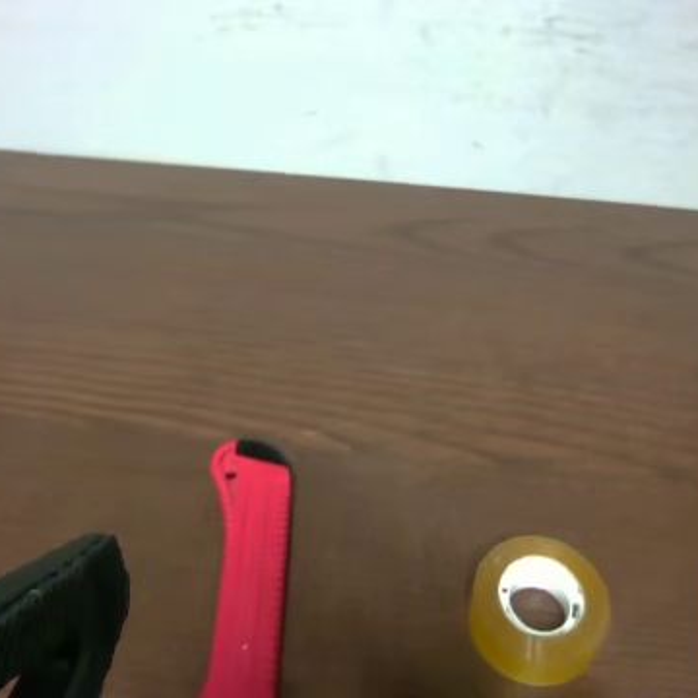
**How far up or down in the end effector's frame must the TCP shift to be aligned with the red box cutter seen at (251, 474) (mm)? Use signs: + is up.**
-106

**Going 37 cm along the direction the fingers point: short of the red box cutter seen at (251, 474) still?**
no

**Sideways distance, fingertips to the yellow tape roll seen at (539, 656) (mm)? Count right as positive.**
47

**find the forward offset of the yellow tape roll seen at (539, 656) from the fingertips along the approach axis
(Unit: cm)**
8.8

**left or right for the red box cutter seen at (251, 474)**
left

